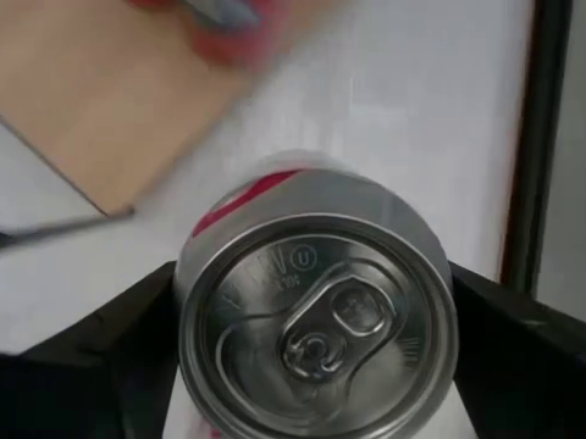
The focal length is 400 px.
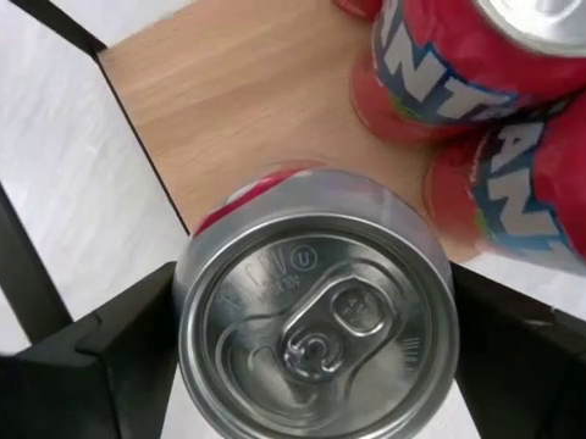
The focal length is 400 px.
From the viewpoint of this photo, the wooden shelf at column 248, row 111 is 20.8 cm away.
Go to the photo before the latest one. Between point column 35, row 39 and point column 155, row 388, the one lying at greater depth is point column 35, row 39.
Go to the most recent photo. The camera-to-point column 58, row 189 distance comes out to 25.2 cm.
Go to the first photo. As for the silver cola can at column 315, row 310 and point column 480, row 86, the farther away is point column 480, row 86.
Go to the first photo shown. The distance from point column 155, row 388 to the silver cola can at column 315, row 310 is 3.6 cm.
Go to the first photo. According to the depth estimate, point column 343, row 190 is 8.6 cm from the camera.
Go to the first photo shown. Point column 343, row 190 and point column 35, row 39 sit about 25.9 cm from each other.
